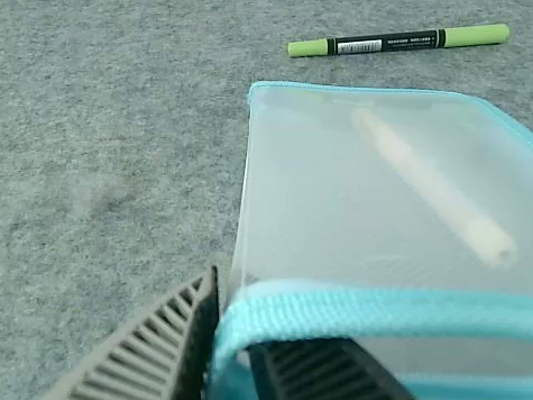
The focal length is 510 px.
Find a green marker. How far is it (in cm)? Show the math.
Location: (401, 38)
Opposite edges: (287, 50), (510, 33)
Size in pixels = √((510 - 287)² + (50 - 33)²) = 224 px
True size ≈ 14.2 cm
Depth = focal length × true size / size in pixels = 510 × 14.2 / 224 = 32.3 cm
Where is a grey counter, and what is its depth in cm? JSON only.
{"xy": [65, 174], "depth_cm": 27.0}
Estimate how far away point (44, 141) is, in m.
0.289
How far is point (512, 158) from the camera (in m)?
0.240
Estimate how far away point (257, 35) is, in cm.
34.9
